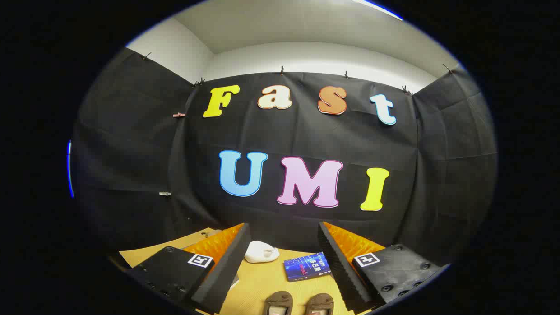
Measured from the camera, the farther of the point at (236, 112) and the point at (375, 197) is the point at (236, 112).
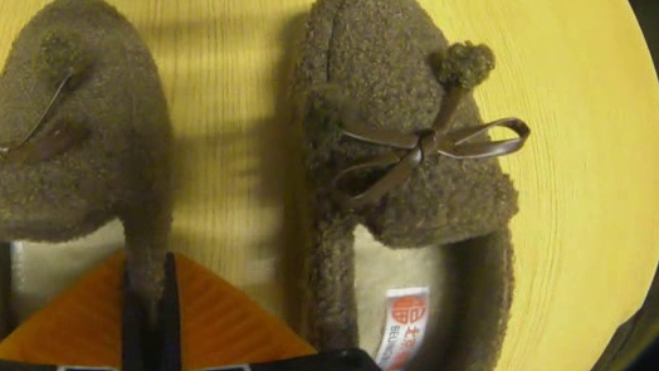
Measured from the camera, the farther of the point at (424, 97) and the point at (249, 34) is the point at (249, 34).
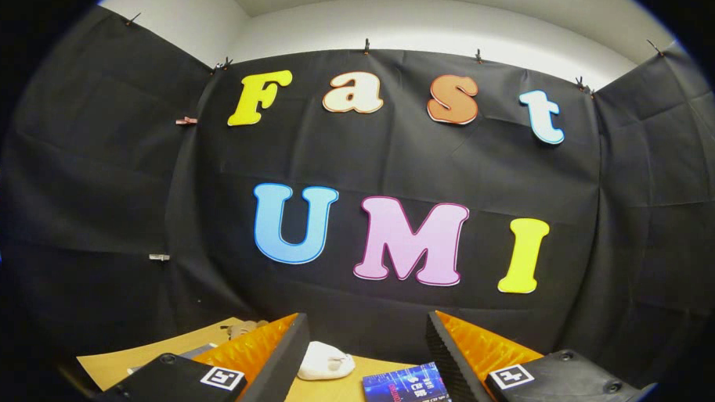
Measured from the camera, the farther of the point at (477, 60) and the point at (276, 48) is the point at (276, 48).
